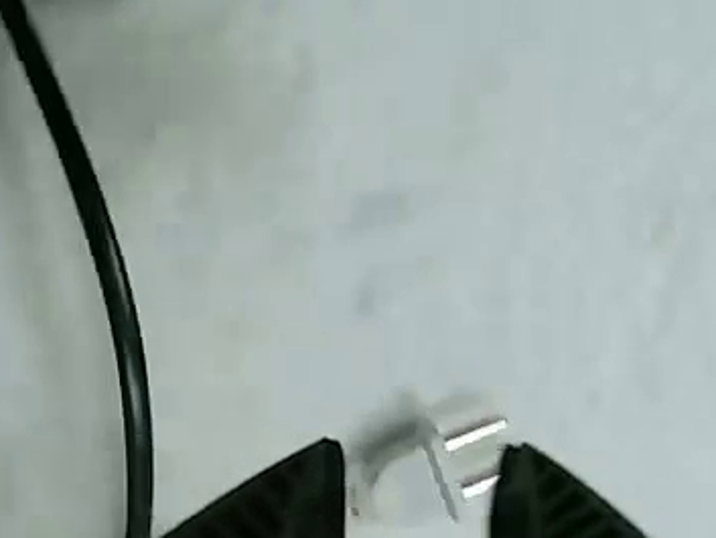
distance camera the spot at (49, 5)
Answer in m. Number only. 0.190
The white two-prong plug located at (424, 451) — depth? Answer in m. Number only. 0.211
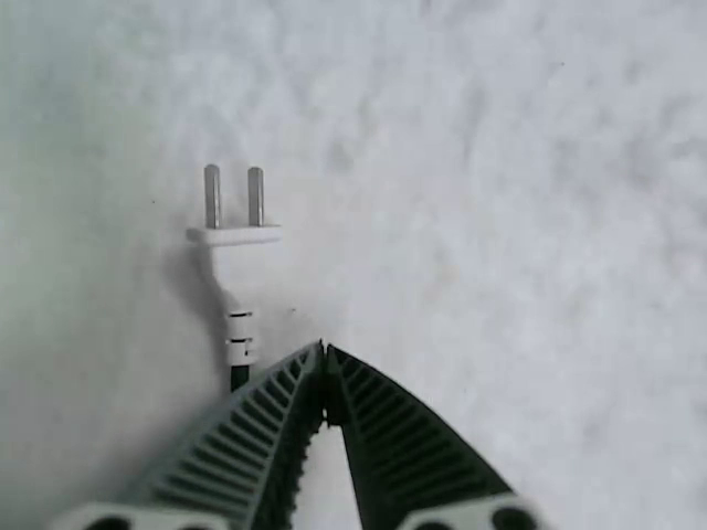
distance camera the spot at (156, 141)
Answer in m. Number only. 0.133
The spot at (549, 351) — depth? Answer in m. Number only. 0.128
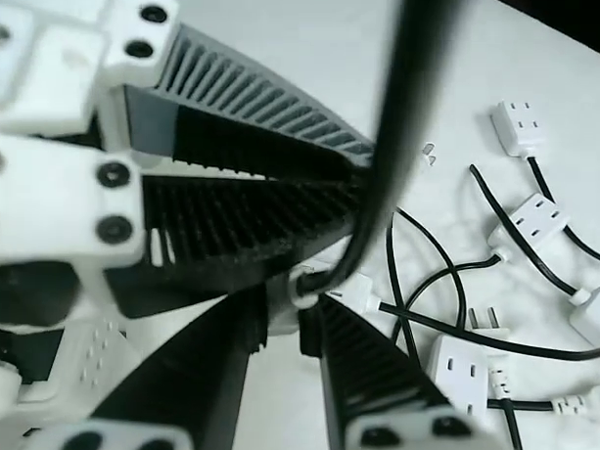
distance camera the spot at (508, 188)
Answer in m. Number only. 0.347
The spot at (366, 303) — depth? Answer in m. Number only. 0.284
